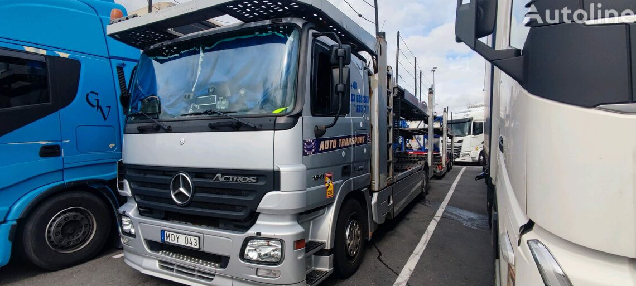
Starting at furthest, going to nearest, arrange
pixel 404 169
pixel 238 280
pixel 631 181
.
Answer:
pixel 404 169 > pixel 238 280 > pixel 631 181

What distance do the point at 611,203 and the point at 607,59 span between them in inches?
19.9

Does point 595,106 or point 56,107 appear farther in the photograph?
point 56,107

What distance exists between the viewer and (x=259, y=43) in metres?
3.05

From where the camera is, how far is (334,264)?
3.47 meters

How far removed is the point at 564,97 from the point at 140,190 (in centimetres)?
341

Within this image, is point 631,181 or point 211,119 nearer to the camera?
point 631,181

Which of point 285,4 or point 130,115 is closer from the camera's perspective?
point 285,4

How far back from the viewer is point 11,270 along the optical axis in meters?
3.82

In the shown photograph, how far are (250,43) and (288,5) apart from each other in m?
0.48

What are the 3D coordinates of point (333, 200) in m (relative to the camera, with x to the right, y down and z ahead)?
(0.15, 0.56, 3.32)

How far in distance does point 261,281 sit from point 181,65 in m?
2.20

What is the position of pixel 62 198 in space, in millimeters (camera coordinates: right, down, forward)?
(-2935, 640, 3799)

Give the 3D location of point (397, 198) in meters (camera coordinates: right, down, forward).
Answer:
(1.27, 0.90, 5.47)

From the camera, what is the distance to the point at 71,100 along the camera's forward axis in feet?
13.1

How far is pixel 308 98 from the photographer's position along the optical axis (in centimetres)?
298

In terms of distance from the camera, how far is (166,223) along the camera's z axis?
10.0 ft

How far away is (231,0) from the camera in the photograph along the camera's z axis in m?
2.82

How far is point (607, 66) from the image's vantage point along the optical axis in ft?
4.08

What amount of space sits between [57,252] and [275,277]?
9.29 feet

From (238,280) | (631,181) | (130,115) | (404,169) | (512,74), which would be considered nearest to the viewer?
(631,181)

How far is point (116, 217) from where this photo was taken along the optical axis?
14.2 ft

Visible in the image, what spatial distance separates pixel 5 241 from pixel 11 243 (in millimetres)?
93
